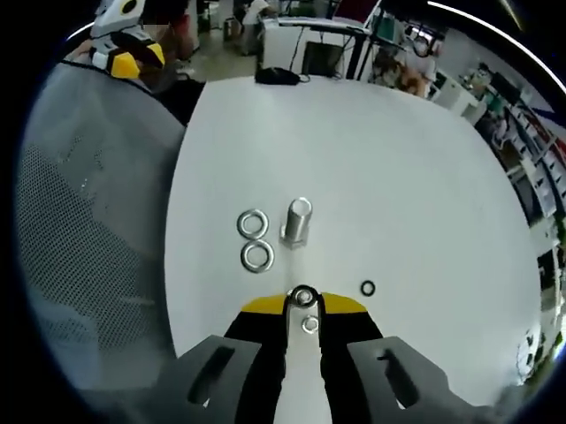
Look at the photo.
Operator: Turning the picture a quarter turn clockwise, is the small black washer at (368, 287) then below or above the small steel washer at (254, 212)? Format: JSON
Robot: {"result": "below"}
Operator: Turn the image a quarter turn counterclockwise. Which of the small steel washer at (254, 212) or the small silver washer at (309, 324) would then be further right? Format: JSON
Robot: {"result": "the small silver washer"}
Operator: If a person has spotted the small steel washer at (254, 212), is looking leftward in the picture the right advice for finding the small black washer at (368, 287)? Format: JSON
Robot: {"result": "no"}
